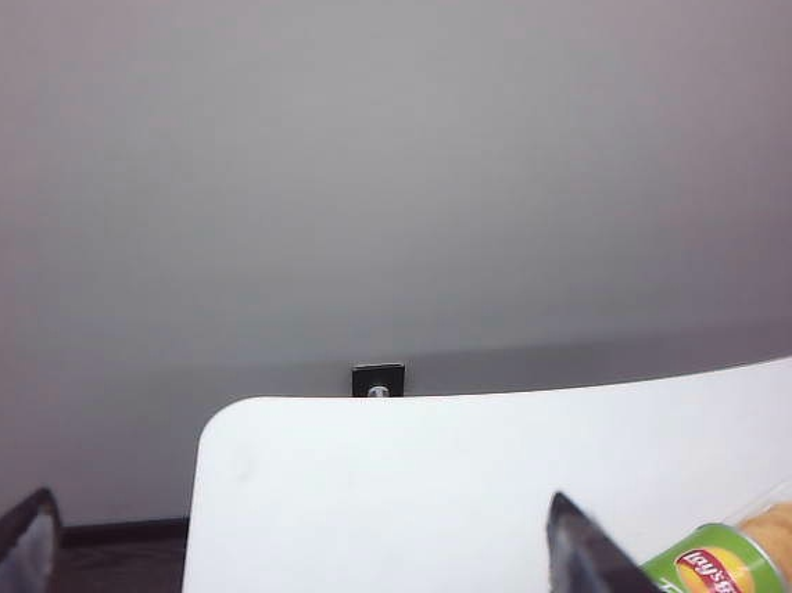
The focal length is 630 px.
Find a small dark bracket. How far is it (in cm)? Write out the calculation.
Pixel: (377, 381)
Edges: (351, 380), (404, 380)
Span in the image = 404 - 351 = 53 px
Real span ≈ 8.8 cm
Depth = focal length * real span / span in the image = 630 * 8.8 / 53 = 104.6 cm
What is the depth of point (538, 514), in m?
0.480
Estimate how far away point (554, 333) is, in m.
1.026
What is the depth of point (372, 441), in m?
0.543
